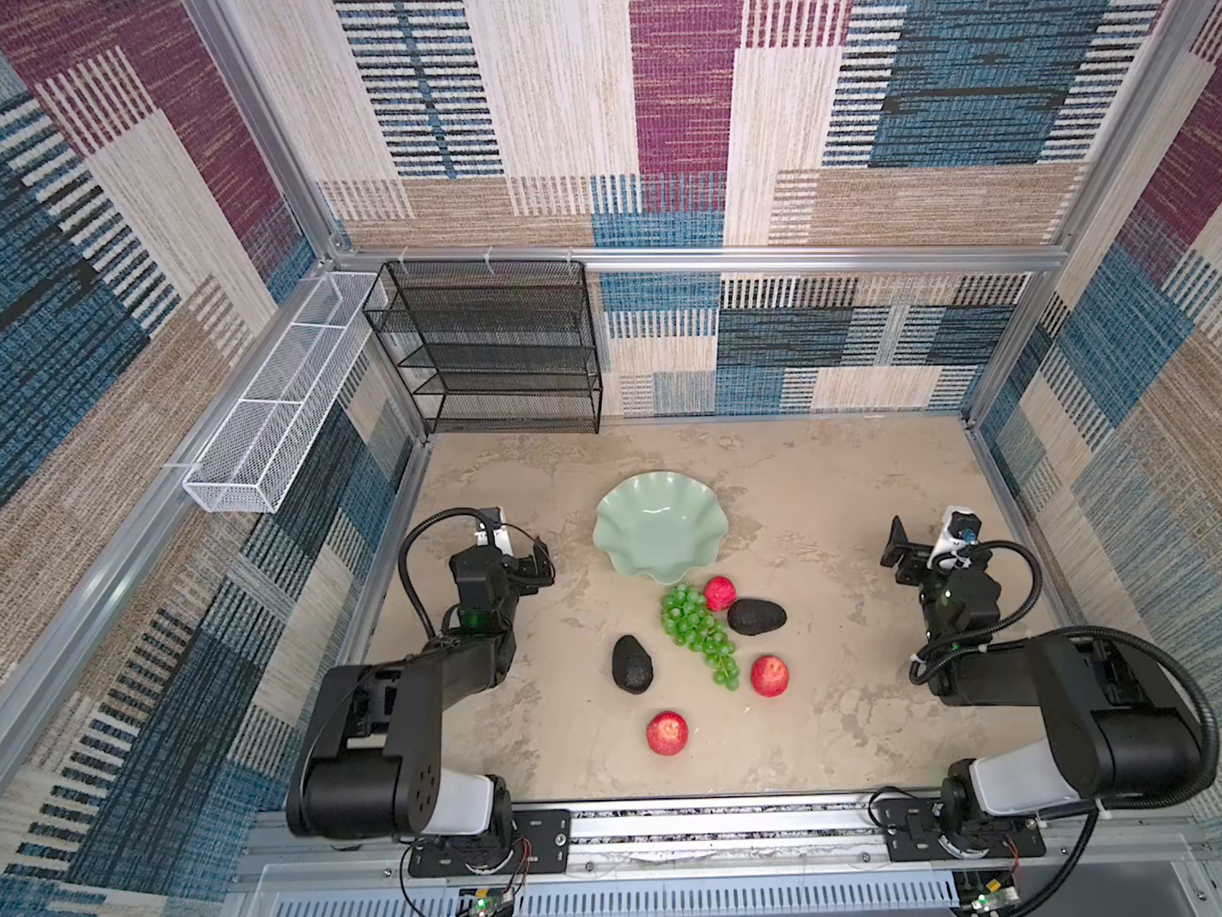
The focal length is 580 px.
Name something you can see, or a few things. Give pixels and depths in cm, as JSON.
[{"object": "white wire mesh basket", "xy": [248, 467], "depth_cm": 71.2}, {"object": "black wire mesh shelf", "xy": [480, 345], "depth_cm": 112.6}]
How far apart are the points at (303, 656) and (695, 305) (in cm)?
86.1
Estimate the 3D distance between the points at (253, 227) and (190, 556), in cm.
45.2
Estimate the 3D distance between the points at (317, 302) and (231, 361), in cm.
18.2
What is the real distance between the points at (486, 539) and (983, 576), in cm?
64.2
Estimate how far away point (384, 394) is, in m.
1.146
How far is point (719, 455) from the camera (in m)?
1.186
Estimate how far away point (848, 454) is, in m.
1.191
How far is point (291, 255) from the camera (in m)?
0.875
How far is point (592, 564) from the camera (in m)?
1.019
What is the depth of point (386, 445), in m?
1.148
